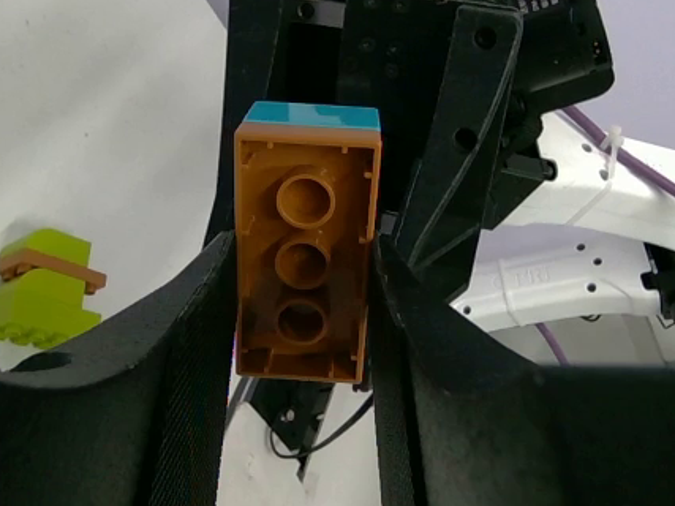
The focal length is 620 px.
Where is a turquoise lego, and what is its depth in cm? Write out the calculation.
Pixel: (301, 114)
Endpoints: (251, 111), (379, 119)
Size in the image = sqrt((379 - 251)^2 + (119 - 111)^2) = 128 px
Actual size ≈ 3.0 cm
Distance = focal length * actual size / size in the image = 620 * 3.0 / 128 = 14.5 cm
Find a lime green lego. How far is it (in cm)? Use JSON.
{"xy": [33, 309], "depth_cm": 38.0}
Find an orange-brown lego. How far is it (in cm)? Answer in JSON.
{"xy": [307, 181], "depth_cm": 13.6}
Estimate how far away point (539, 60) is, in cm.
27.1
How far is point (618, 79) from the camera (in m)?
0.70
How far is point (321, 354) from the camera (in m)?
0.15
